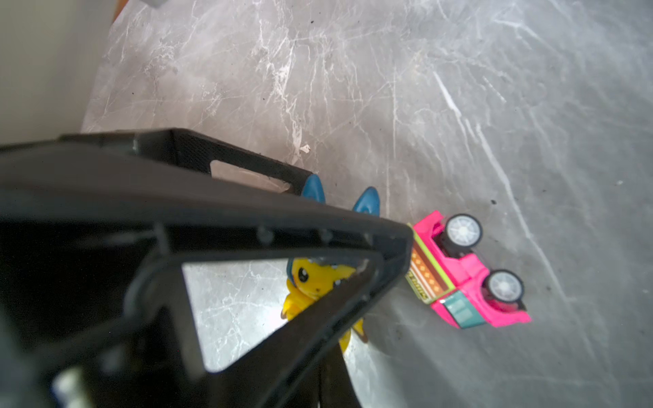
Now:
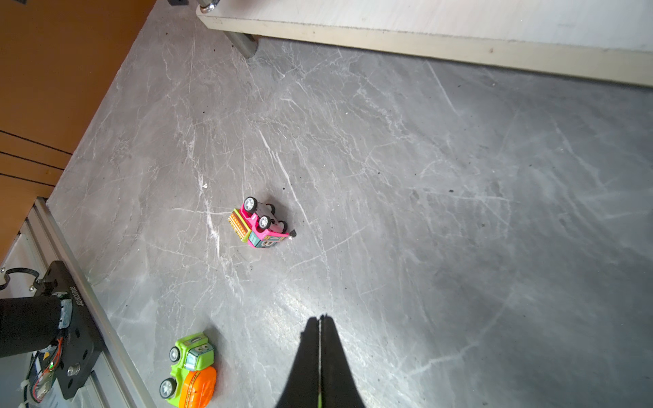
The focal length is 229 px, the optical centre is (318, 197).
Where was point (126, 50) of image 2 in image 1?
out of view
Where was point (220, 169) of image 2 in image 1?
[339, 127]
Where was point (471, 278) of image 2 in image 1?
out of view
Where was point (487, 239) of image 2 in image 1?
out of view
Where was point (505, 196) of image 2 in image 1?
out of view
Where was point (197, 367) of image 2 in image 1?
out of view
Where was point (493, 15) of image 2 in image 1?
out of view
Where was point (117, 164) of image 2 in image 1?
[155, 77]
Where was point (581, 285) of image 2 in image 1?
out of view
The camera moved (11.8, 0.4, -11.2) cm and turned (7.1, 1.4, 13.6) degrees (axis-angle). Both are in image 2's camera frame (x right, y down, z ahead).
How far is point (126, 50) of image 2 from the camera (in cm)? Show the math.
Match in image 1: out of view, so can't triangulate
Estimated depth ≈ 49.0 cm
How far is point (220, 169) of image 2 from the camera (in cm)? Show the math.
Match in image 1: (339, 127)
Lens distortion: small
Corrected for the turn = (339, 127) rotated by (-7.1, -1.4, -13.6) degrees = (320, 155)
Parallax in x = 320 - 220 = 100 px
Pixels from centre = 320 - 318 = 2 px
Depth = (focal length * move right - pixels from centre * move ahead) / parallax = (229 * 11.8 - 2 * (-11.2)) / 100 = (2702.2 - (-22.4)) / 100 = 2724.6 / 100 = 27.2 cm
